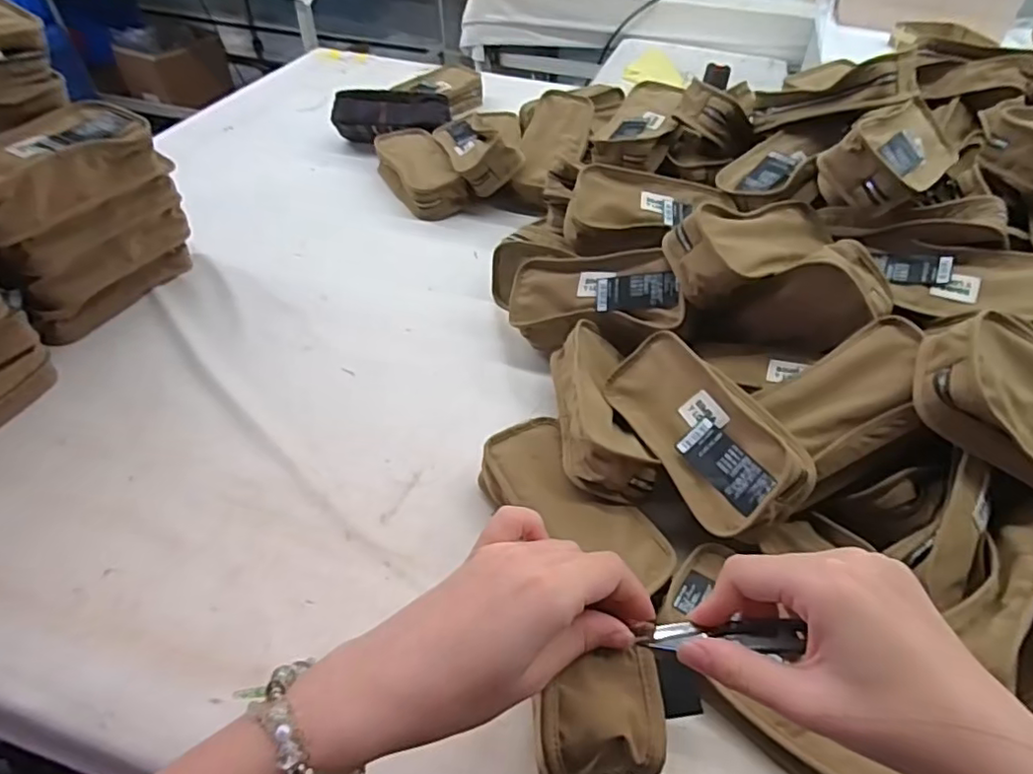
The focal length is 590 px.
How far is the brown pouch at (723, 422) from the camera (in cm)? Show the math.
Opposite edges: (627, 358), (785, 518)
Real size ≈ 18.8 cm
Size in the image = √((785 - 627)² + (518 - 358)²) = 225 px
Distance from the camera = focal length · real size / size in the image = 590 · 18.8 / 225 = 49.3 cm
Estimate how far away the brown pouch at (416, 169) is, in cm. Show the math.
Opposite edges: (392, 132), (447, 218)
Real size ≈ 15.4 cm
Size in the image = √((447 - 392)² + (218 - 132)²) = 102 px
Distance from the camera = focal length · real size / size in the image = 590 · 15.4 / 102 = 89.1 cm
